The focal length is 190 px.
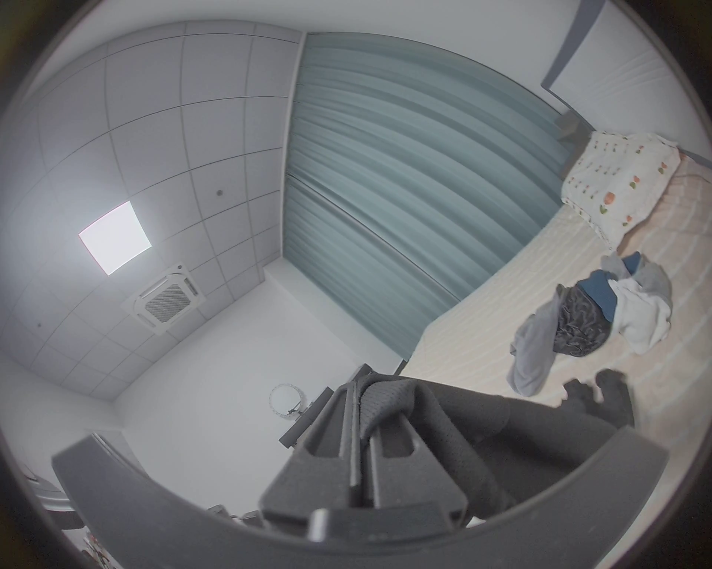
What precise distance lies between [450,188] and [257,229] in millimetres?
2502

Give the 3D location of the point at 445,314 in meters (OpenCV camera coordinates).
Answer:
(0.783, 0.254, 1.557)

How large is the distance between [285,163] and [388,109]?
58.24 inches

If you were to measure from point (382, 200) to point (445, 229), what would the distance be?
2.063 ft

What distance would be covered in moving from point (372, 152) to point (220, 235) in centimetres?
202.4

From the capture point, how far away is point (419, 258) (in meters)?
1.80

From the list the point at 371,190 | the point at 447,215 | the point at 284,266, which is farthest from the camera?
the point at 284,266

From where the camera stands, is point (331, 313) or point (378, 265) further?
point (331, 313)

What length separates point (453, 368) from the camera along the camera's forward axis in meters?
0.84

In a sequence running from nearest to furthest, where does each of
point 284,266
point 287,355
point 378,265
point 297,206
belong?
point 378,265
point 297,206
point 287,355
point 284,266

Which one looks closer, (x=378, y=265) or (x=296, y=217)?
(x=378, y=265)

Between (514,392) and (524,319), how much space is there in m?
0.31

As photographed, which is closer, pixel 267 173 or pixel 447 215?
pixel 447 215

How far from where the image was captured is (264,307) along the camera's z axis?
3.24m

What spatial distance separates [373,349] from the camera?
117.20 inches

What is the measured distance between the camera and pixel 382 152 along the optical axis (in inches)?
56.05

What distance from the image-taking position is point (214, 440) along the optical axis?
1.87 m

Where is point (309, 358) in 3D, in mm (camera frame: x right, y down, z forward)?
(-750, 1201, 2965)

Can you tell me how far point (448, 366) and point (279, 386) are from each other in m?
2.62

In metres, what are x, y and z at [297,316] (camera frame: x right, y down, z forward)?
(-1.021, 0.567, 3.305)

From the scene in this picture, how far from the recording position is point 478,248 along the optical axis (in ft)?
4.53

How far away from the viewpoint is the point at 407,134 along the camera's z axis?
1218 mm

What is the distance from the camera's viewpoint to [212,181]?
1.54 m
